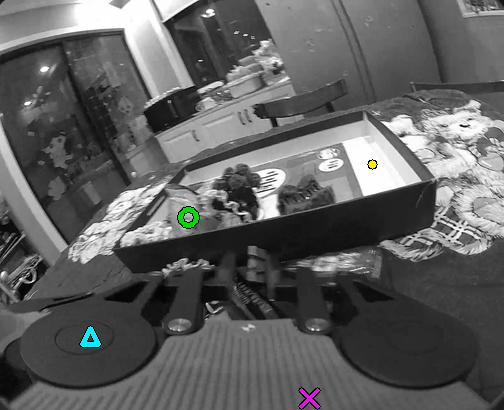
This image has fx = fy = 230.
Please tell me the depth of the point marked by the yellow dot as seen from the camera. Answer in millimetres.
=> In camera coordinates, the point marked by the yellow dot has a depth of 228mm.
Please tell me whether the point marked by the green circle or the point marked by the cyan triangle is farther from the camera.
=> Seen from the camera, of the point marked by the green circle and the point marked by the cyan triangle the further one is the point marked by the green circle.
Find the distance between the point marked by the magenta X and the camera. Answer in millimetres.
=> The camera is separated from the point marked by the magenta X by 32mm.
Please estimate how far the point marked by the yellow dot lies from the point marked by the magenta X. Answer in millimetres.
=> The distance of the point marked by the yellow dot from the point marked by the magenta X is about 244mm.
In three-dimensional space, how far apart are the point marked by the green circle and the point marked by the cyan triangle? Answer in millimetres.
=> The point marked by the green circle and the point marked by the cyan triangle are 189mm apart.
